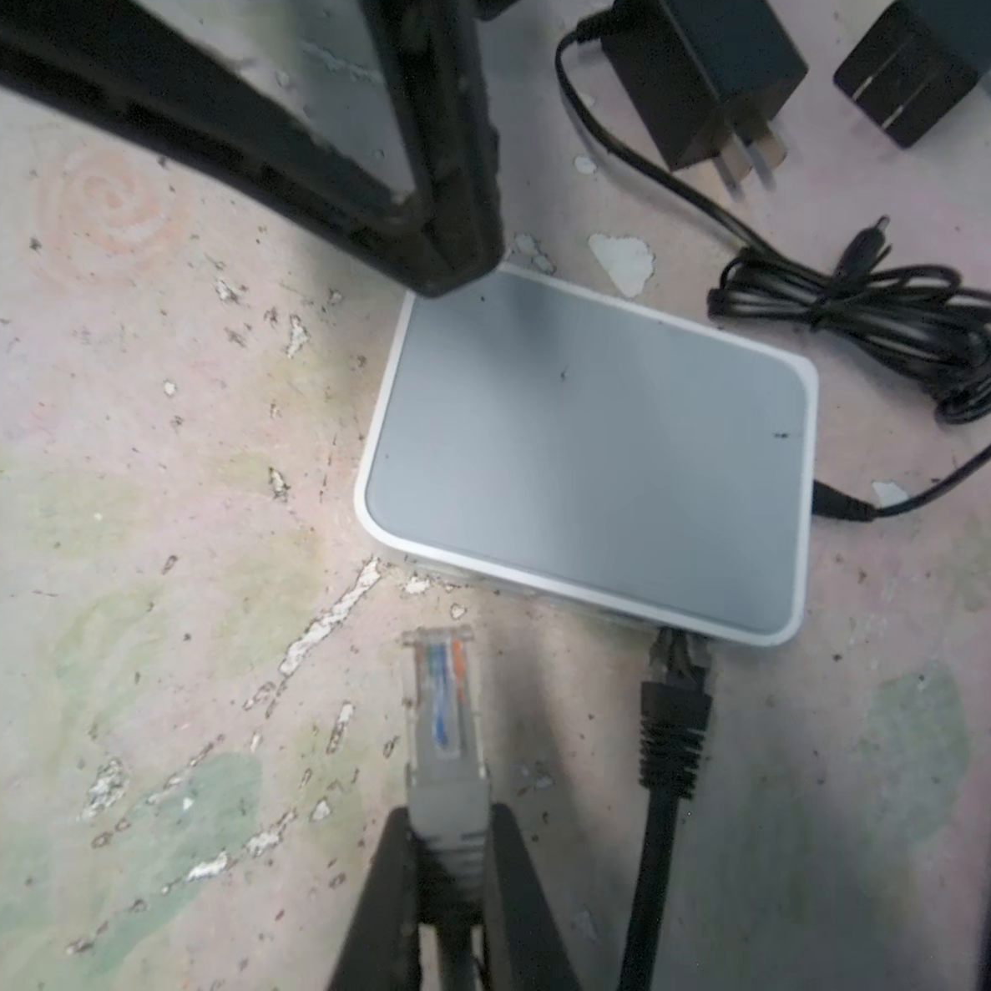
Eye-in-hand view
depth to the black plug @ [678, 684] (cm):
12.8
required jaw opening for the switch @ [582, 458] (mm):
69
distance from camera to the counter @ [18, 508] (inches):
5.2
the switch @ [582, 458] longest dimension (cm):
10.3
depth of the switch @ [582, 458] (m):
0.128
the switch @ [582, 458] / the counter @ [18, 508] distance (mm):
131
